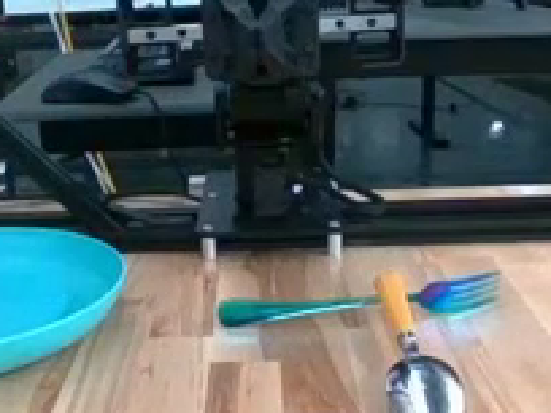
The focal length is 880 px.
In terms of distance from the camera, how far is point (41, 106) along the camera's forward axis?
111.4cm

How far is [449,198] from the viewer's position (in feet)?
2.762

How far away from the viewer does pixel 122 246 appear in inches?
29.83

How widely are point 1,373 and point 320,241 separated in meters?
0.319

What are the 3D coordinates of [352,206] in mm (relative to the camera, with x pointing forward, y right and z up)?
(797, 68, -2)

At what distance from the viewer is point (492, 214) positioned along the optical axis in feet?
2.620

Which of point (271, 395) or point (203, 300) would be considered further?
point (203, 300)

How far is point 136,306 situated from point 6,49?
9.706 ft

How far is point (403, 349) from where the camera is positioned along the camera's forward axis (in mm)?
550

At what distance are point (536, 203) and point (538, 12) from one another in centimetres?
54.2

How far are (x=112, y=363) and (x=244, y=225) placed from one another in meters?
0.239

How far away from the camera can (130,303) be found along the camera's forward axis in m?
0.641

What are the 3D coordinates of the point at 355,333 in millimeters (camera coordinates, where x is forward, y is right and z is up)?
(587, 53, -86)

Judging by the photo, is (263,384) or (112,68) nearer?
(263,384)

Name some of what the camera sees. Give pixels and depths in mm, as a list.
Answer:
- thin bluish fork (355, 303): 630 mm

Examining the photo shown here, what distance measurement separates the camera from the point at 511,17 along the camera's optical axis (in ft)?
4.063

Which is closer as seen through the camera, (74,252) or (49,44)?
(74,252)

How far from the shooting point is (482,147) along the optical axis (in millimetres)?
3674
